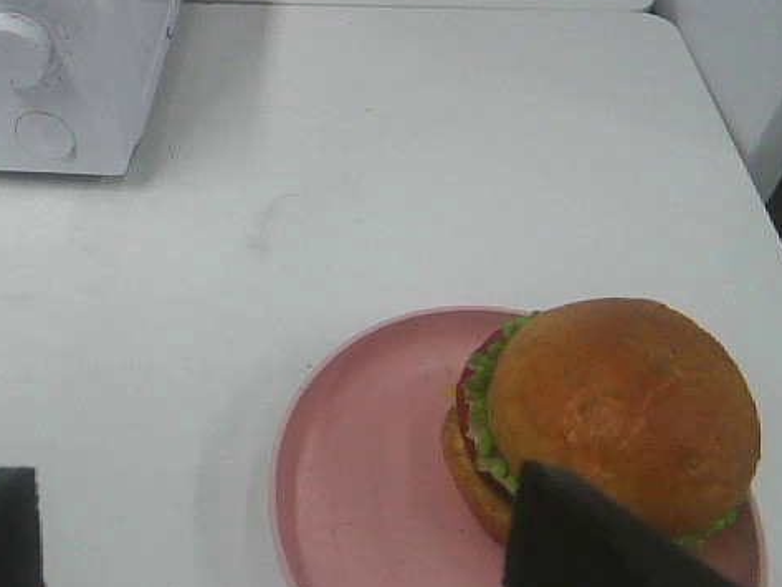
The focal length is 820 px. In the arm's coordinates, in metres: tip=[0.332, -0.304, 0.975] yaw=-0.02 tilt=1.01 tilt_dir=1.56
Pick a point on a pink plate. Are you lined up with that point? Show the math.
Pink plate: pixel (372, 526)
Going straight down, the gripper lands: below the image
Offset right in the image ≈ 0.049 m
Offset up in the image ≈ 0.102 m
Image right, in the arm's axes = (cos(yaw), sin(yaw)) = (cos(-0.02), sin(-0.02)) = (1.000, -0.020)
Image up, in the arm's axes = (-sin(yaw), cos(yaw)) = (0.020, 1.000)
Move = offset right × image right + offset up × image up = 0.049 × (1.000, -0.020) + 0.102 × (0.020, 1.000) = (0.051, 0.101) m
Target = tip + move = (0.332, -0.304) + (0.051, 0.101) = (0.383, -0.203) m
Length of the move = √(0.051² + 0.101²) = 0.113 m
Lined up (within 0.02 m)? 0.113 ≥ 0.02, so no
